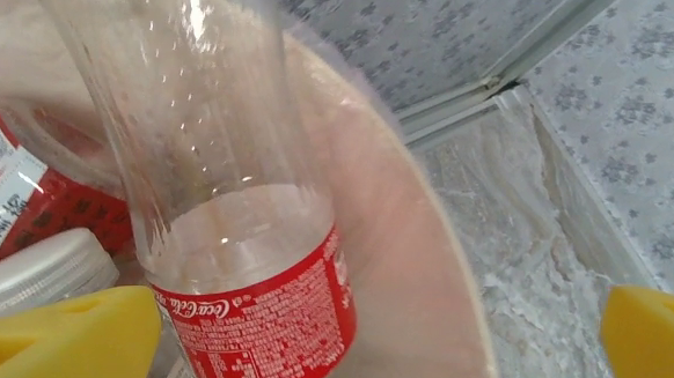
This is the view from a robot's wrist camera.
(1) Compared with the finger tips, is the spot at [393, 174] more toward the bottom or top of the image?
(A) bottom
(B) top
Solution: (B)
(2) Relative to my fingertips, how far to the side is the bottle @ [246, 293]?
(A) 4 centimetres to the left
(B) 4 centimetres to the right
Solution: (A)
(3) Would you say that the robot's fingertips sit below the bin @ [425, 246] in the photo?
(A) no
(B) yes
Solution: (B)
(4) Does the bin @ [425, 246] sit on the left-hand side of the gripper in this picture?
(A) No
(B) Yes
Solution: (A)
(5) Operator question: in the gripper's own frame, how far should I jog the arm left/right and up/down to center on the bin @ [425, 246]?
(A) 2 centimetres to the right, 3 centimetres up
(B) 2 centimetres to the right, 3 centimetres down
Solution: (B)
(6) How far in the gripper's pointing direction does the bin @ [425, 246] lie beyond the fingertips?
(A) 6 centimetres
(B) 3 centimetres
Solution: (A)
